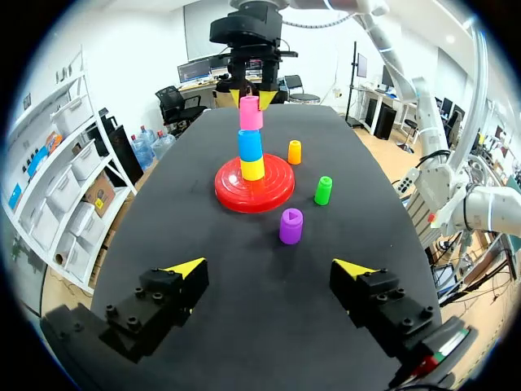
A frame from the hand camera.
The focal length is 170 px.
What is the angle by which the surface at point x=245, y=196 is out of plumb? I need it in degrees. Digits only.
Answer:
83
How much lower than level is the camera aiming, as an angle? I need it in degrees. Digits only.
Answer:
45
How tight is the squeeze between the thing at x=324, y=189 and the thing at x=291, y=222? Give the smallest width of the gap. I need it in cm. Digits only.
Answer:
7.6
